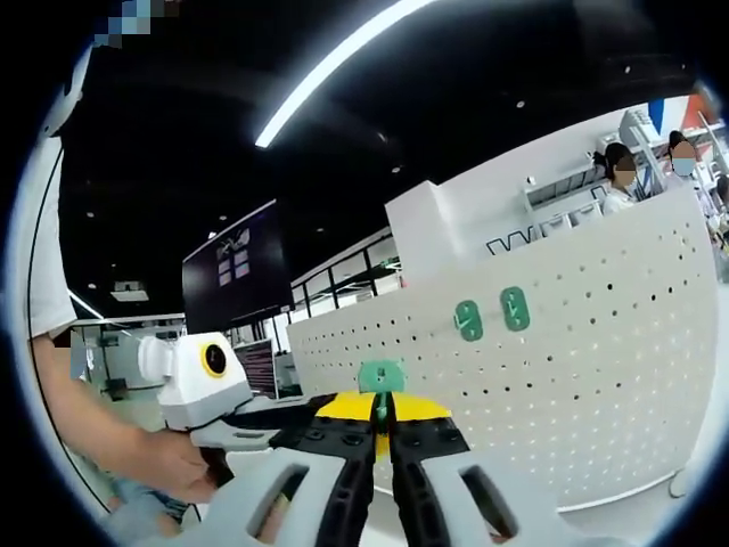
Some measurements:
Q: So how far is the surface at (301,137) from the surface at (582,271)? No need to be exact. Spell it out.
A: Two hundred forty-two centimetres
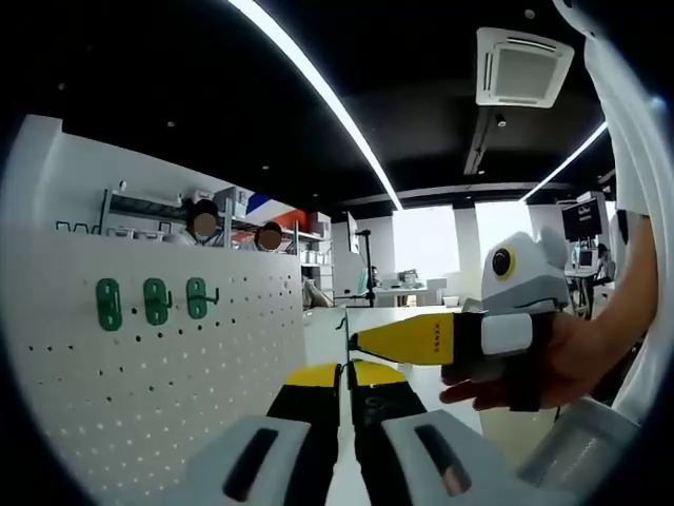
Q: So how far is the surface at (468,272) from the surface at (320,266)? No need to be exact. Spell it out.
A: Three hundred fifty-five centimetres
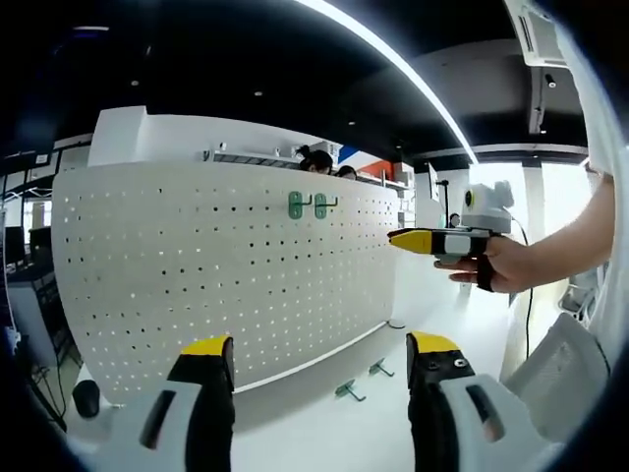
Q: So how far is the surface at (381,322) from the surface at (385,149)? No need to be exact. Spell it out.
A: Four hundred thirty-seven centimetres
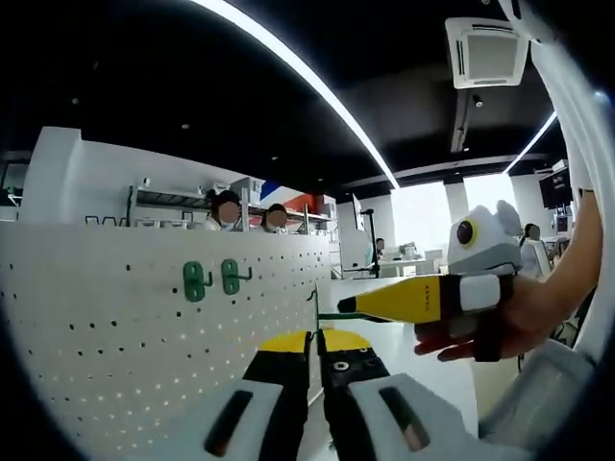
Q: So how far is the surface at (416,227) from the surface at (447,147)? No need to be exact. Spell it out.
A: Two hundred twenty-eight centimetres
